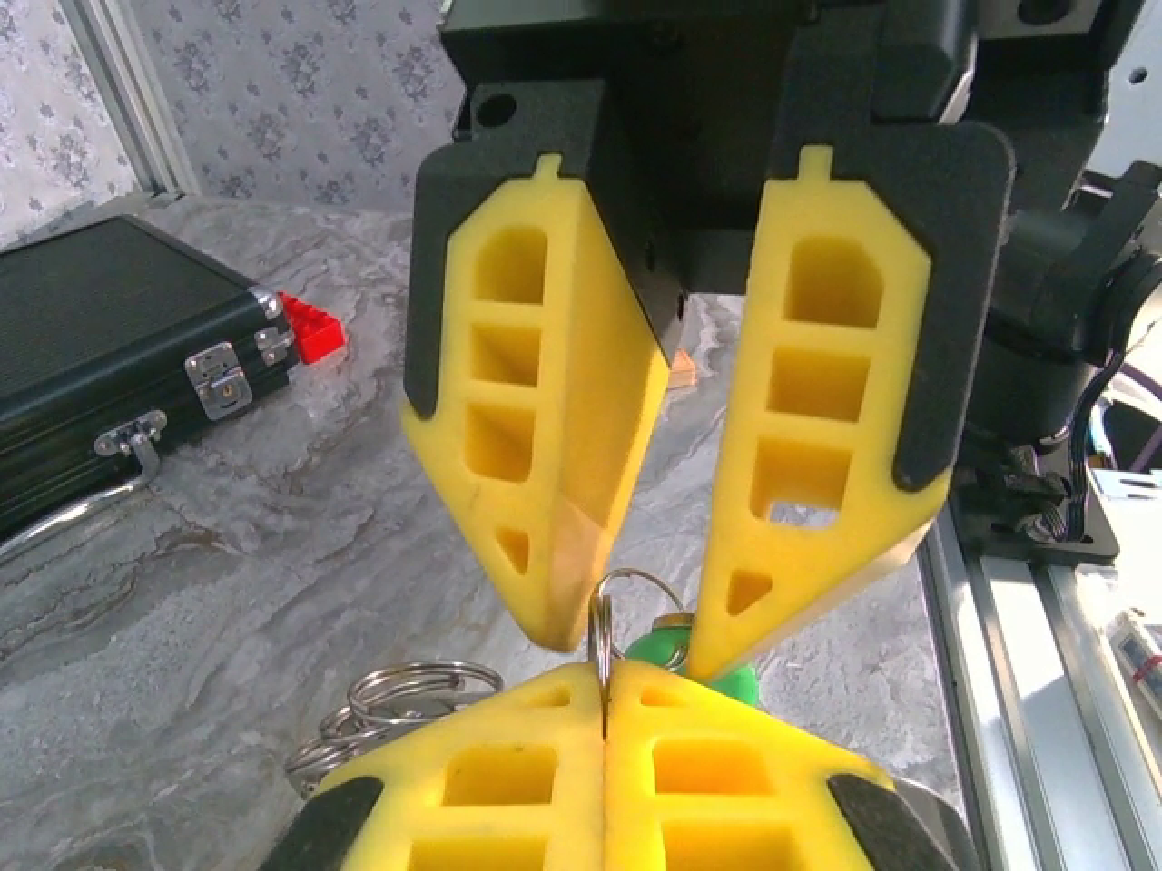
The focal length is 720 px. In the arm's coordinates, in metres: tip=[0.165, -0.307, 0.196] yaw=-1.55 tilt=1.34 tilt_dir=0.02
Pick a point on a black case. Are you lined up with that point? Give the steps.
Black case: pixel (111, 303)
Spot straight below the gripper: below the image
Gap right in the image ≈ -0.277 m
Gap up in the image ≈ 0.306 m
Image right, in the arm's axes = (cos(yaw), sin(yaw)) = (cos(-1.55), sin(-1.55)) = (0.021, -1.000)
Image up, in the arm's axes = (-sin(yaw), cos(yaw)) = (1.000, 0.021)
Move = gap right × image right + gap up × image up = -0.277 × (0.021, -1.000) + 0.306 × (1.000, 0.021) = (0.300, 0.283) m
Target = tip + move = (0.165, -0.307) + (0.300, 0.283) = (0.465, -0.024) m
Length of the move = √(0.300² + 0.283²) = 0.412 m
Lined up (within 0.02 m)? 0.412 ≥ 0.02, so no
